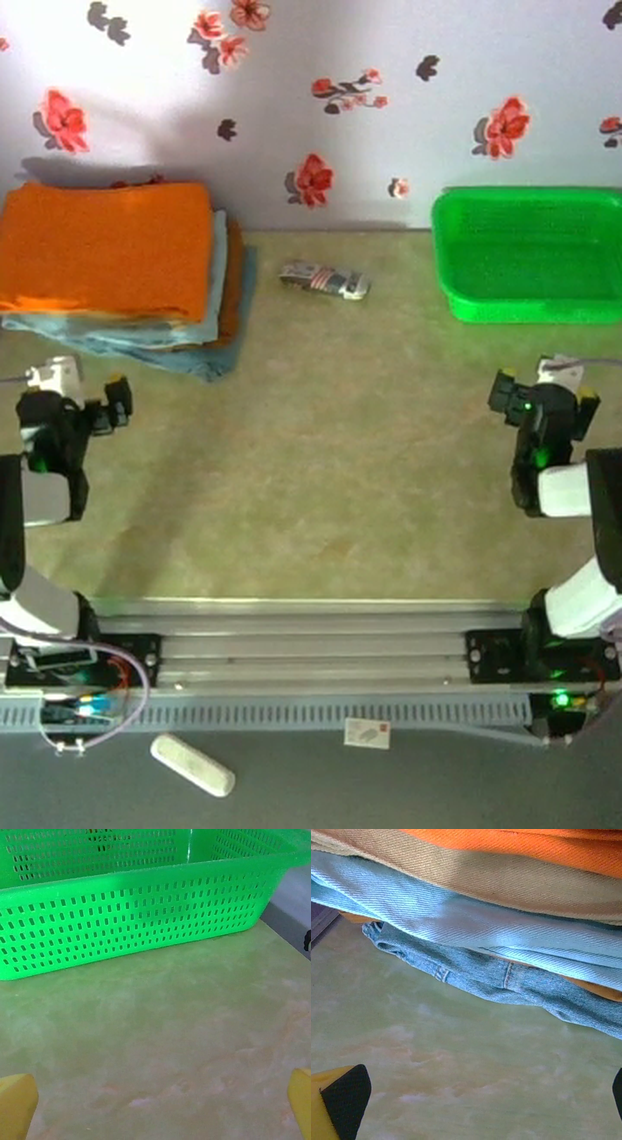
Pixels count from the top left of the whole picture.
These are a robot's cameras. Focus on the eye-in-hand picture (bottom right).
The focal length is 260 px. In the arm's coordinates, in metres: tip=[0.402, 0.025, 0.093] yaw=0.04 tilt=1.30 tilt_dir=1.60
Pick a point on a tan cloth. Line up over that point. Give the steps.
Tan cloth: pixel (508, 884)
Spot straight below the gripper: (483, 1128)
Offset right in the image ≈ 0.007 m
Offset up in the image ≈ 0.089 m
Image right, in the arm's axes = (cos(yaw), sin(yaw)) = (cos(0.04), sin(0.04)) = (0.999, 0.040)
Image up, in the arm's axes = (-sin(yaw), cos(yaw)) = (-0.040, 0.999)
Move = offset right × image right + offset up × image up = 0.007 × (0.999, 0.040) + 0.089 × (-0.040, 0.999) = (0.003, 0.089) m
Target = tip + move = (0.402, 0.025) + (0.003, 0.089) = (0.405, 0.114) m
Length of the move = √(0.003² + 0.089²) = 0.089 m
Lined up already (within 0.02 m)? 0.089 ≥ 0.02, so no
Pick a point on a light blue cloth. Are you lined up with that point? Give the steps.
Light blue cloth: pixel (476, 919)
Spot straight below the gripper: (483, 1128)
Offset right in the image ≈ -0.010 m
Offset up in the image ≈ 0.088 m
Image right, in the arm's axes = (cos(yaw), sin(yaw)) = (cos(0.04), sin(0.04)) = (0.999, 0.040)
Image up, in the arm's axes = (-sin(yaw), cos(yaw)) = (-0.040, 0.999)
Move = offset right × image right + offset up × image up = -0.010 × (0.999, 0.040) + 0.088 × (-0.040, 0.999) = (-0.014, 0.088) m
Target = tip + move = (0.402, 0.025) + (-0.014, 0.088) = (0.388, 0.113) m
Length of the move = √((-0.014)² + 0.088²) = 0.089 m
Lined up (within 0.02 m)? 0.089 ≥ 0.02, so no
